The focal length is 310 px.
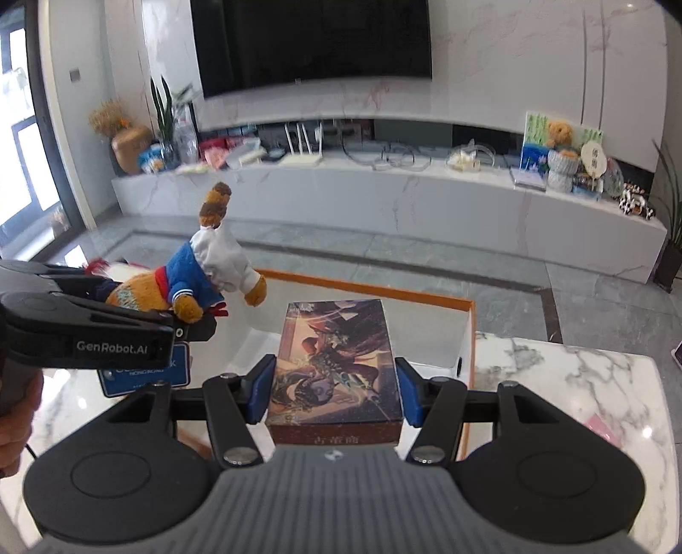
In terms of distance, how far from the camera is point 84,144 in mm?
1669

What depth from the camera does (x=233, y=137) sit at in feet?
5.412

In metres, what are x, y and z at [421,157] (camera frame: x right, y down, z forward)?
(0.384, -0.579, 1.310)

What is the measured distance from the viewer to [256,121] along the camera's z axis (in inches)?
60.27

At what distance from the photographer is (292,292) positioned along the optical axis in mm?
369

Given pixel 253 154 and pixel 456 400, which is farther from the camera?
pixel 253 154

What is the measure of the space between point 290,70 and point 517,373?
4.772 feet

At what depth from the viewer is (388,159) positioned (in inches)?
51.77

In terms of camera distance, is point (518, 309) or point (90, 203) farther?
point (90, 203)

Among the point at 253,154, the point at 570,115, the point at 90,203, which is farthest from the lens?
the point at 90,203

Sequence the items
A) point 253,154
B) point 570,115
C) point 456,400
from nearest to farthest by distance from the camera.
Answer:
point 456,400
point 570,115
point 253,154

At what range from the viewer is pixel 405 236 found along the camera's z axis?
1361 millimetres

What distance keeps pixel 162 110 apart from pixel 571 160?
2105mm

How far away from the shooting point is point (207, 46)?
1.199 m

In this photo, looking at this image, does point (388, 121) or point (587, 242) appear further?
point (388, 121)

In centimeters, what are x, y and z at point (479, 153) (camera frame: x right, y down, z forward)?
(63.9, -59.7, 123.3)

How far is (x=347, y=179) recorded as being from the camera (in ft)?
4.256

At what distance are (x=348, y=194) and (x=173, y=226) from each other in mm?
1121

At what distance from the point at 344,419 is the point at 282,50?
5.065ft

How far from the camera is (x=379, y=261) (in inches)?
49.01

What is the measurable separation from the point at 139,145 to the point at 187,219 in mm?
685

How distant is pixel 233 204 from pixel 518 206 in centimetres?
137.2

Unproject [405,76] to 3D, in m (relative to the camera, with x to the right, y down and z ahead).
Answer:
(0.282, -0.855, 1.064)
